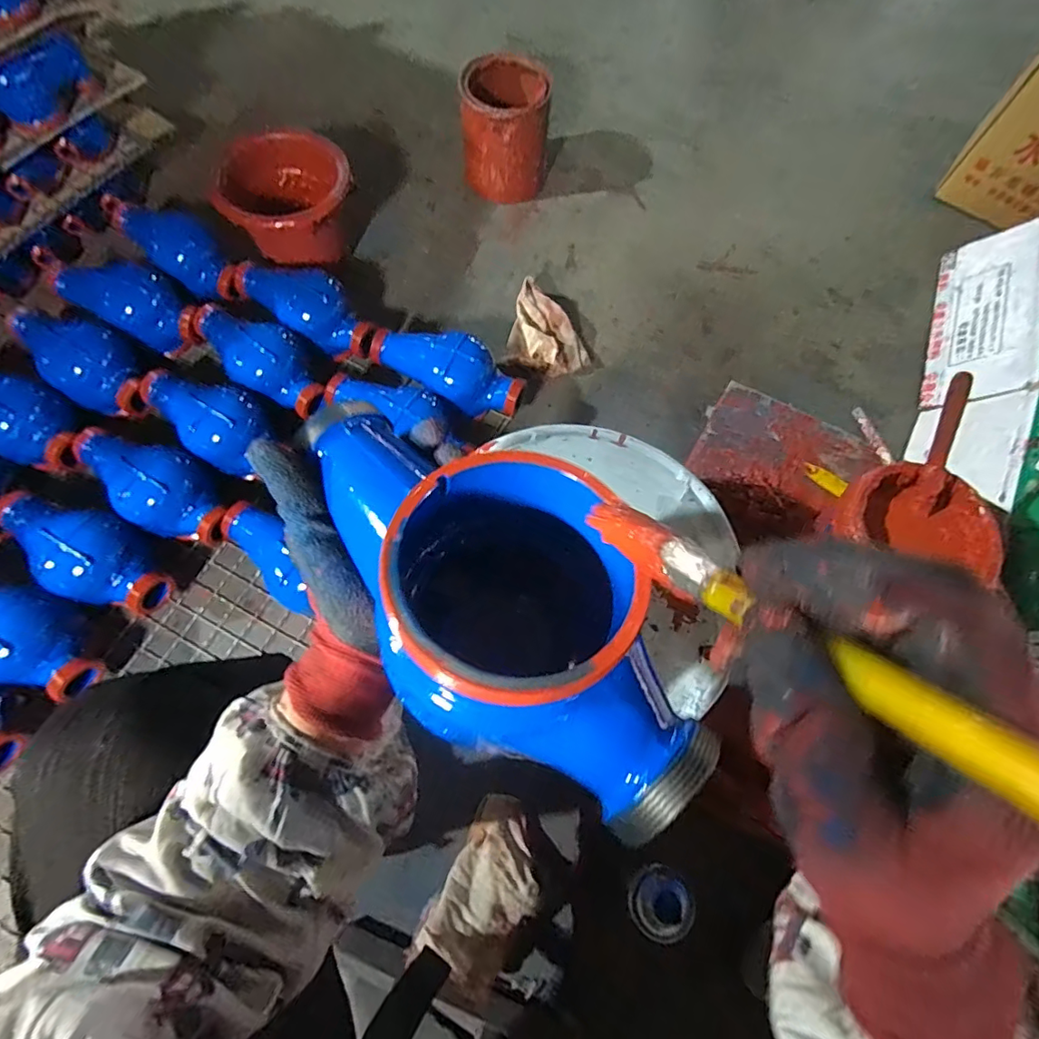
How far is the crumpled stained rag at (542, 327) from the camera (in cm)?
89.1
